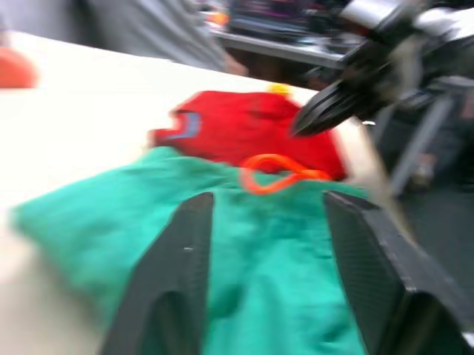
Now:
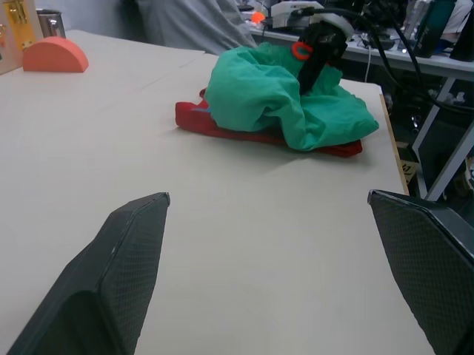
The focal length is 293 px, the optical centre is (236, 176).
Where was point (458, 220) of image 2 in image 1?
on the gripper
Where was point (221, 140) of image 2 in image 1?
hidden
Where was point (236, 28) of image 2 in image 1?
[199, 31]
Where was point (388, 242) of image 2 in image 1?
on the gripper
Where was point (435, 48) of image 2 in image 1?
hidden
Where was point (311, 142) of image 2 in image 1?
hidden
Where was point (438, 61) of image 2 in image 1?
hidden
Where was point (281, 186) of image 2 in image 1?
hidden
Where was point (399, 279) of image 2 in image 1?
on the gripper
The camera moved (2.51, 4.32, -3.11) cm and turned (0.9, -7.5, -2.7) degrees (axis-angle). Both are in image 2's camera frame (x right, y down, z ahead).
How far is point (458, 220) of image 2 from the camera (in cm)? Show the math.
In image 1: it moves with the camera, so can't triangulate
Depth ≈ 6.9 cm
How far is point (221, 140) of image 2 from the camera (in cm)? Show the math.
In image 1: hidden, so can't triangulate
Depth ≈ 35.9 cm
